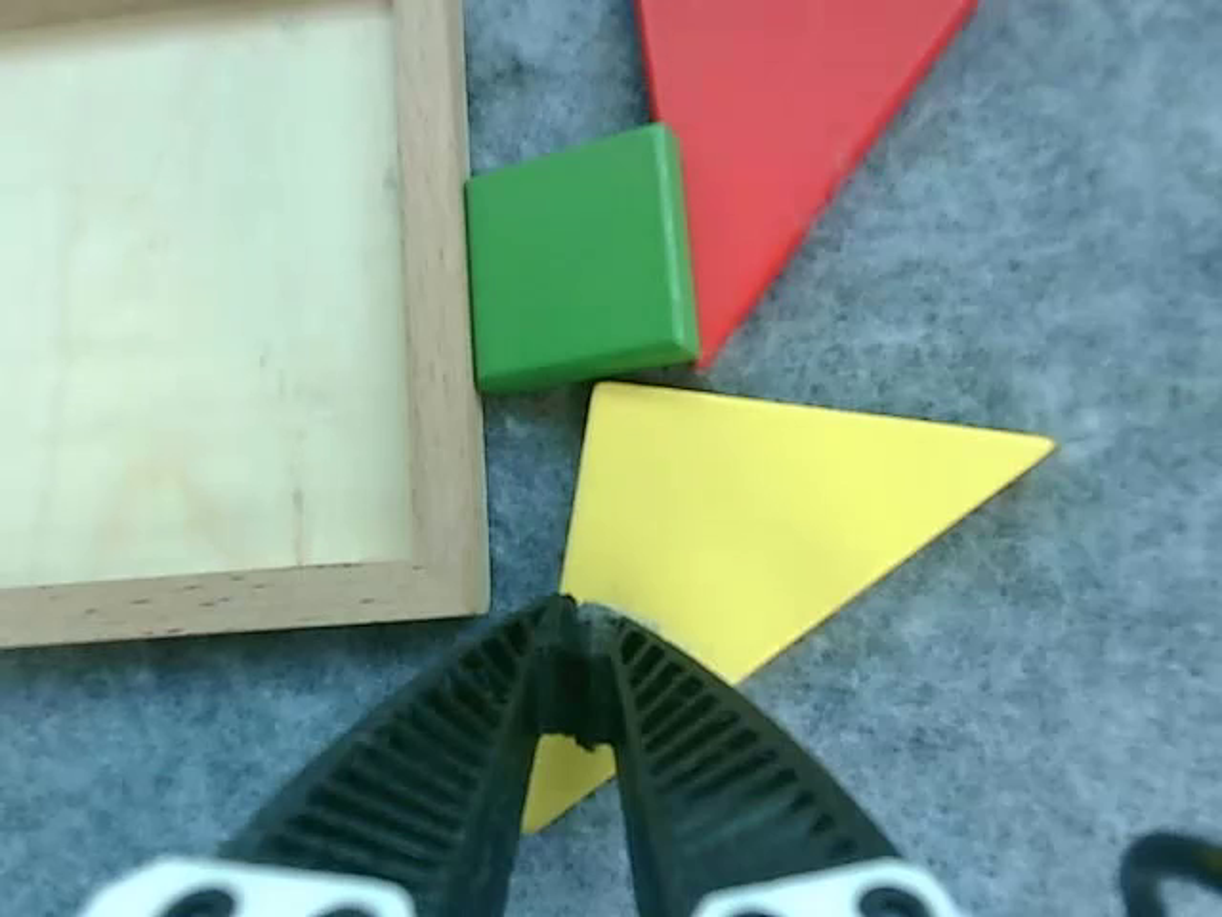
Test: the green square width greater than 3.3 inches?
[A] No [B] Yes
A
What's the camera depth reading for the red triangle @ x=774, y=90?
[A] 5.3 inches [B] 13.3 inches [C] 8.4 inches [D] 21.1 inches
A
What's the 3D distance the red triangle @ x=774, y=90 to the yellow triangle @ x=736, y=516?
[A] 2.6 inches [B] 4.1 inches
A
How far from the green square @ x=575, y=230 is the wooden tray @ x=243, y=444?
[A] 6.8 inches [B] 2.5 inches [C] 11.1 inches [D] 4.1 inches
B
